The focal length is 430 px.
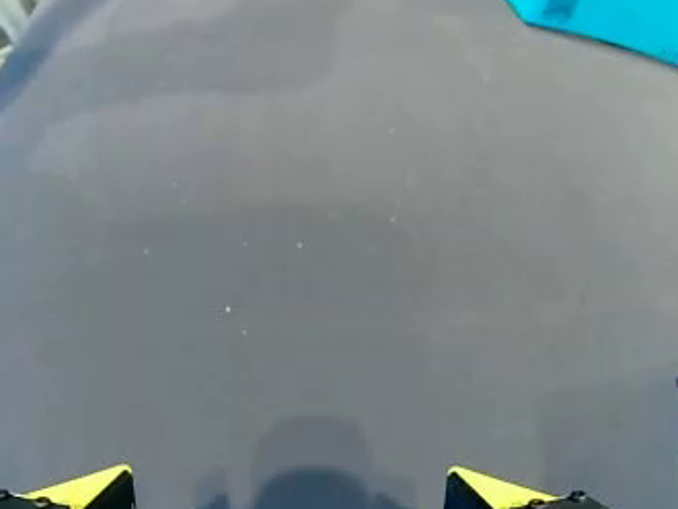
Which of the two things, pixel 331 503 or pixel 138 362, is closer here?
pixel 331 503

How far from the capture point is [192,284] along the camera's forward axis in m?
0.269

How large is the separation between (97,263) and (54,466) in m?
0.146

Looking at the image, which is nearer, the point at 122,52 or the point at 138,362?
the point at 138,362

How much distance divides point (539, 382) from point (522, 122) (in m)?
0.227

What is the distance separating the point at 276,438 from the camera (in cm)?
22.9

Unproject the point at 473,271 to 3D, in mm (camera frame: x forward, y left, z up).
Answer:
(283, -91, -10)

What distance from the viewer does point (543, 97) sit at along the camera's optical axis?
37.3 centimetres

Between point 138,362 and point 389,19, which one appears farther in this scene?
point 389,19

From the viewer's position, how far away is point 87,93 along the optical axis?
355 millimetres

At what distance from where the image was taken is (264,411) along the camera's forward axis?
0.235 m

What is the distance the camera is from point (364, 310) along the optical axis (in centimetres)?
26.6

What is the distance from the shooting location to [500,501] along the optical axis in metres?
0.081

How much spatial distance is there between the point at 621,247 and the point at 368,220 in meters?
0.212

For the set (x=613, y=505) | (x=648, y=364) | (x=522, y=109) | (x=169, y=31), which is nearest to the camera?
(x=613, y=505)

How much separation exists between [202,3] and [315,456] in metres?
0.478

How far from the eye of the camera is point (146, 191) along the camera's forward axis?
30.1 centimetres

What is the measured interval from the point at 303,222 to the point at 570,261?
198 millimetres

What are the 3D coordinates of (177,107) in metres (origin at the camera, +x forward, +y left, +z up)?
(0.341, 0.134, 0.131)

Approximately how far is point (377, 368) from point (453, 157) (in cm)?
17.7

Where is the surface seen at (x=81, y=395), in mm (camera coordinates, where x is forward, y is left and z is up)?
(231, 165, -87)

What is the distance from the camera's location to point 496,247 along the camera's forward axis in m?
0.292

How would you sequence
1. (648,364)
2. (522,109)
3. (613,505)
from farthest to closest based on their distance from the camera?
(522,109)
(648,364)
(613,505)
